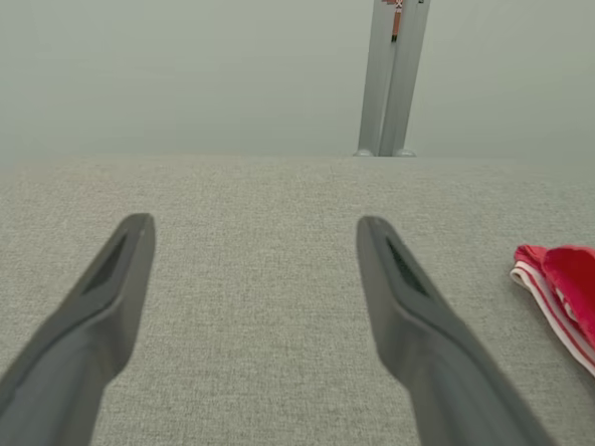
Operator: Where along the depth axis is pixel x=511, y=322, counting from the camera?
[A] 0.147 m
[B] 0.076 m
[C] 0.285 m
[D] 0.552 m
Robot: [C]
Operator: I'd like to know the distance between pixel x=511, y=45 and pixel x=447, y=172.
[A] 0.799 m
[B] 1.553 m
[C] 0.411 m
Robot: [C]
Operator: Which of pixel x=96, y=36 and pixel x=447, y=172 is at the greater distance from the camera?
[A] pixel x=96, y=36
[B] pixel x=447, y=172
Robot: [A]
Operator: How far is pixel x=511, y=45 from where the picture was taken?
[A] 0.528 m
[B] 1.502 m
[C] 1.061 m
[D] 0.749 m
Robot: [D]
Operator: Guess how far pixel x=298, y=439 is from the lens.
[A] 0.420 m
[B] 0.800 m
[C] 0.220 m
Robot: [C]
